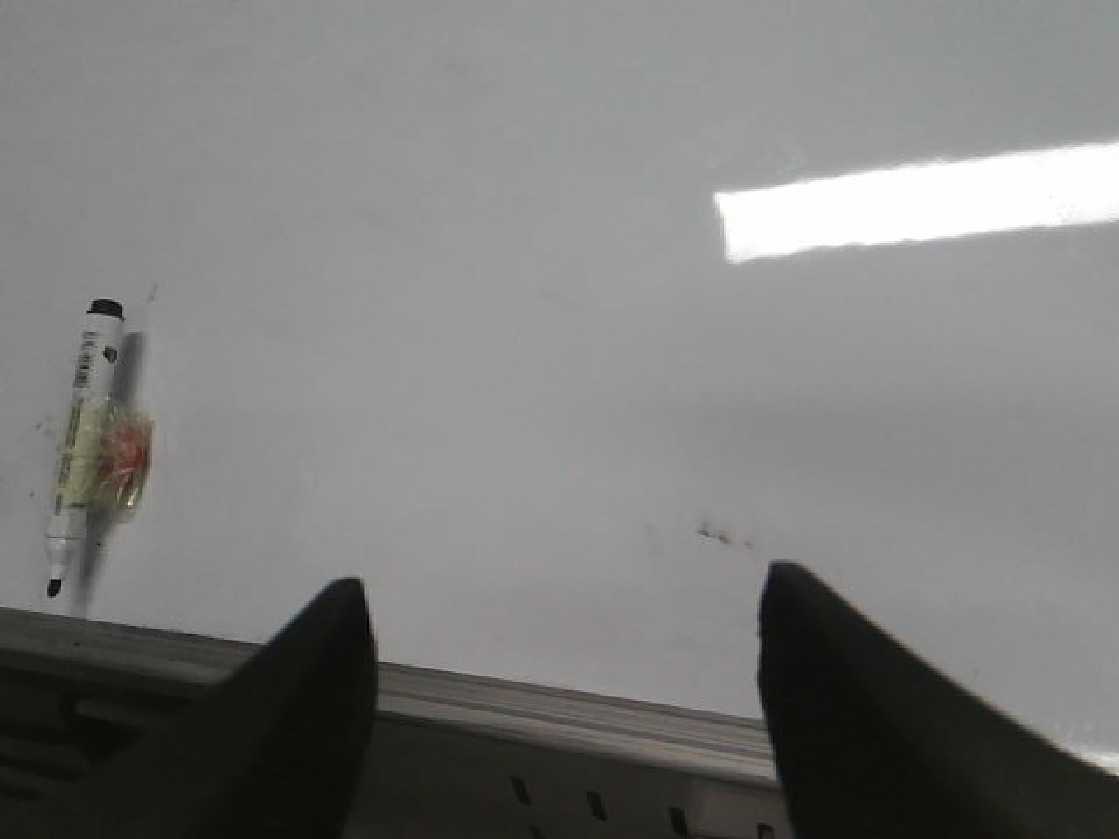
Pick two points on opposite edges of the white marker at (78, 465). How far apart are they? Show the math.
Real size ≈ 13.2 cm
Edge pixels: (55, 595), (108, 299)
Size in the image = √((108 - 55)² + (595 - 299)²) = 301 px
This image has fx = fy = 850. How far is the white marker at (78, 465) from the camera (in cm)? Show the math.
Depth = focal length · real size / size in the image = 850 · 13.2 / 301 = 37.3 cm
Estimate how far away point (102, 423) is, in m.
0.381
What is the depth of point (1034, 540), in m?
0.262
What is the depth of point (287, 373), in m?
0.377
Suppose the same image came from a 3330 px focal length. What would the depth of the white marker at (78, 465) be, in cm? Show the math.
Depth = focal length · real size / size in the image = 3330 · 13.2 / 301 = 146.0 cm
